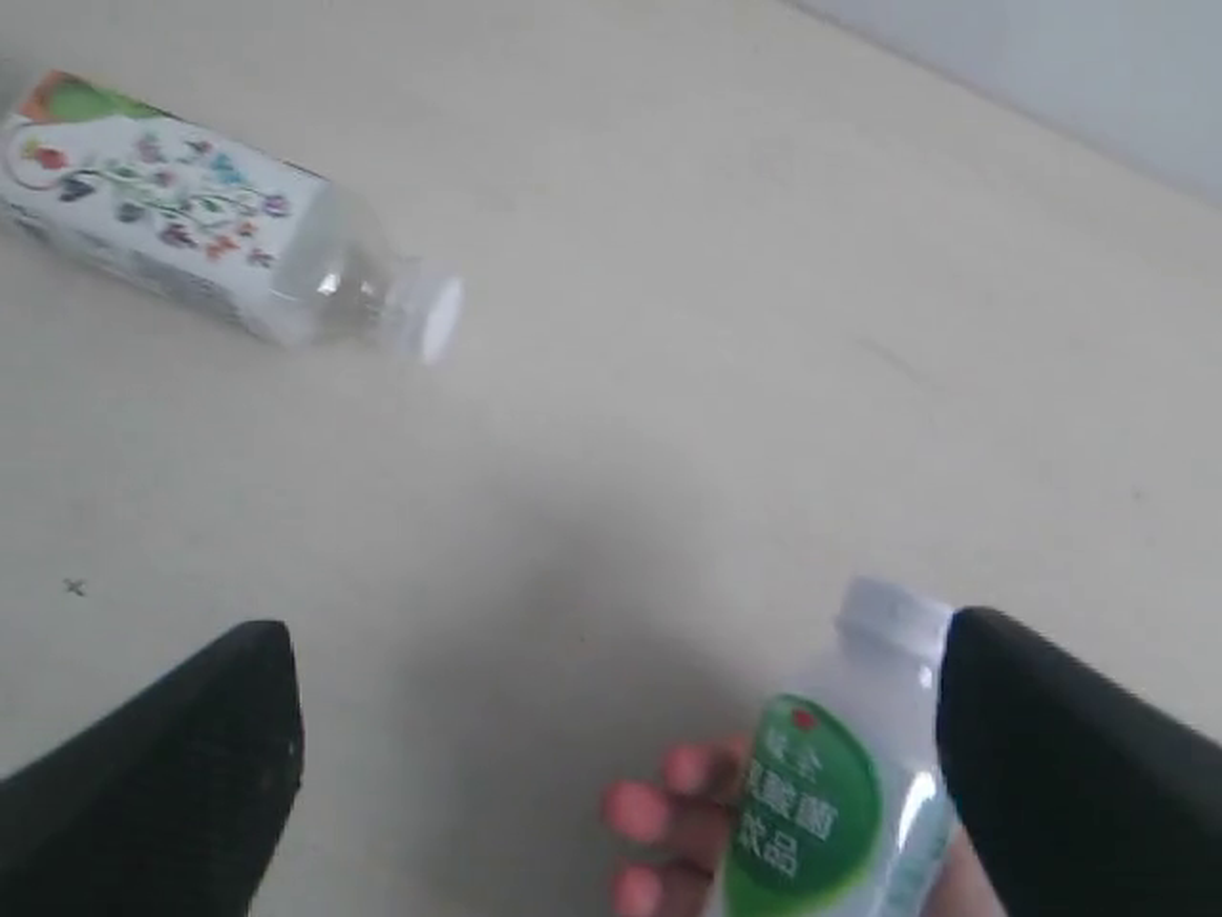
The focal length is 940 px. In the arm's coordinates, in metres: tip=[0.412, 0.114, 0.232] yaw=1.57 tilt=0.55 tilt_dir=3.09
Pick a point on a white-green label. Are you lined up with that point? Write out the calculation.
White-green label: at (842, 830)
Going straight down, the gripper lands at: (575, 627)
Gap right in the picture ≈ 0.054 m
Gap up in the picture ≈ -0.036 m
Picture right, in the arm's axes = (cos(yaw), sin(yaw)) = (cos(1.57), sin(1.57)) = (0.001, 1.000)
Picture up, in the arm's axes = (-sin(yaw), cos(yaw)) = (-1.000, 0.001)
Move = gap right × picture right + gap up × picture up = 0.054 × (0.001, 1.000) + (-0.036) × (-1.000, 0.001) = (0.036, 0.054) m
Target = tip + move = (0.412, 0.114) + (0.036, 0.054) = (0.448, 0.168) m
Length of the move = √(0.036² + 0.054²) = 0.065 m
Lined up (within 0.02 m)? 0.065 ≥ 0.02, so no
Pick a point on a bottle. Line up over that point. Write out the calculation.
Bottle: at (138, 191)
Going straight down, the gripper lands at: (575, 627)
Gap right in the picture ≈ -0.161 m
Gap up in the picture ≈ 0.153 m
Picture right, in the arm's axes = (cos(yaw), sin(yaw)) = (cos(1.57), sin(1.57)) = (0.001, 1.000)
Picture up, in the arm's axes = (-sin(yaw), cos(yaw)) = (-1.000, 0.001)
Move = gap right × picture right + gap up × picture up = -0.161 × (0.001, 1.000) + 0.153 × (-1.000, 0.001) = (-0.153, -0.161) m
Target = tip + move = (0.412, 0.114) + (-0.153, -0.161) = (0.259, -0.047) m
Length of the move = √((-0.153)² + (-0.161)²) = 0.222 m
Lined up already (within 0.02 m)? 0.222 ≥ 0.02, so no
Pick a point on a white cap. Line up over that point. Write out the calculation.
White cap: at (422, 310)
Going straight down, the gripper lands at: (575, 627)
Gap right in the picture ≈ -0.060 m
Gap up in the picture ≈ 0.117 m
Picture right, in the arm's axes = (cos(yaw), sin(yaw)) = (cos(1.57), sin(1.57)) = (0.001, 1.000)
Picture up, in the arm's axes = (-sin(yaw), cos(yaw)) = (-1.000, 0.001)
Move = gap right × picture right + gap up × picture up = -0.060 × (0.001, 1.000) + 0.117 × (-1.000, 0.001) = (-0.117, -0.060) m
Target = tip + move = (0.412, 0.114) + (-0.117, -0.060) = (0.295, 0.054) m
Length of the move = √((-0.117)² + (-0.060)²) = 0.131 m
Lined up already (within 0.02 m)? 0.131 ≥ 0.02, so no
